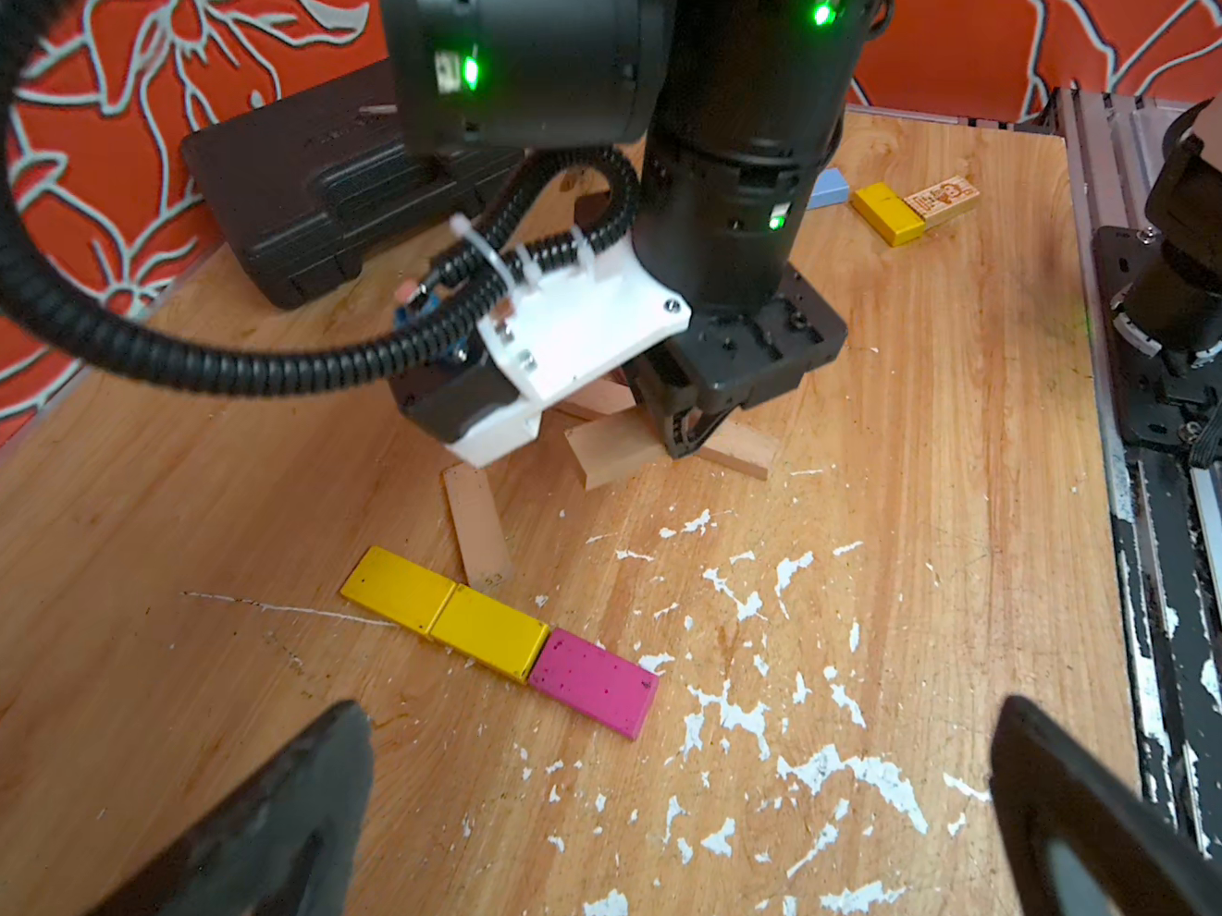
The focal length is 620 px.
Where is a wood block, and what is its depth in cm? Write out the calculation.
Pixel: (500, 636)
Endpoints: (443, 609), (537, 655)
Apparent size = sqrt((537 - 443)^2 + (655 - 609)^2) = 105 px
Actual size: about 5.9 cm
Depth = focal length * actual size / apparent size = 620 * 5.9 / 105 = 34.8 cm
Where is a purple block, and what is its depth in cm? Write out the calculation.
Pixel: (581, 675)
Endpoints: (540, 655), (648, 709)
Apparent size = sqrt((648 - 540)^2 + (709 - 655)^2) = 121 px
Actual size: about 6.2 cm
Depth = focal length * actual size / apparent size = 620 * 6.2 / 121 = 31.8 cm
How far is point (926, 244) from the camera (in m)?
0.517
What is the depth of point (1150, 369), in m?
0.428
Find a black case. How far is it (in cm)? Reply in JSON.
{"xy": [310, 177], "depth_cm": 48.7}
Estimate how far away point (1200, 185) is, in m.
0.362
